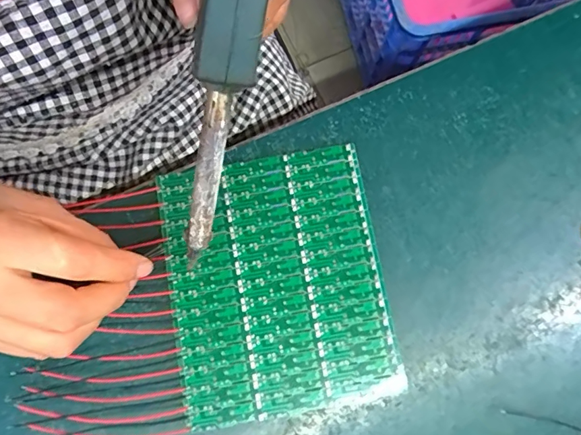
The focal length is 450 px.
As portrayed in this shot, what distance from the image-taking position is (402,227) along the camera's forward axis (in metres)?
0.297

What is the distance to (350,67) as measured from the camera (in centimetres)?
105.6

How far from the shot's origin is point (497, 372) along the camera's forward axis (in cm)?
28.5

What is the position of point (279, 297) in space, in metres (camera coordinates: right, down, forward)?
(-0.007, 0.047, 0.271)

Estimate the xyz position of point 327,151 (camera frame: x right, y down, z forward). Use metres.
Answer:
(0.023, -0.042, 0.286)

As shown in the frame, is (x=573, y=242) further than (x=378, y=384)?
Yes

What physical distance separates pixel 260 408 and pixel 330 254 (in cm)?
9.6

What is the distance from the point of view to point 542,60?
1.056 feet

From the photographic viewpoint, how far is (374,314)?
27.3 cm

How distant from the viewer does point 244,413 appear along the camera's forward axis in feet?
0.851

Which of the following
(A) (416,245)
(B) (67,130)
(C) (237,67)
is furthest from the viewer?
(B) (67,130)

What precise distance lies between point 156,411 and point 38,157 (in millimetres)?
219

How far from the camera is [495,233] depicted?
0.298m

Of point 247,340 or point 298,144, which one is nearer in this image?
point 247,340

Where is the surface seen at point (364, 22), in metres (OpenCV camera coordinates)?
(0.154, -0.412, 0.948)

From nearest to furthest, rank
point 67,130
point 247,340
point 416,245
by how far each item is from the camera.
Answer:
point 247,340 → point 416,245 → point 67,130

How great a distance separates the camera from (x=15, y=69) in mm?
220

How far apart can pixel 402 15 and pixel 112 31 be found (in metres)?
0.641

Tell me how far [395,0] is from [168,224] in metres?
0.665

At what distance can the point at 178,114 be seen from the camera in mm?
366

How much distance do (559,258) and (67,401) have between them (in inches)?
12.27

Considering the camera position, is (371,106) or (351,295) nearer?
(351,295)

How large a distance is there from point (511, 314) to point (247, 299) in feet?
0.533
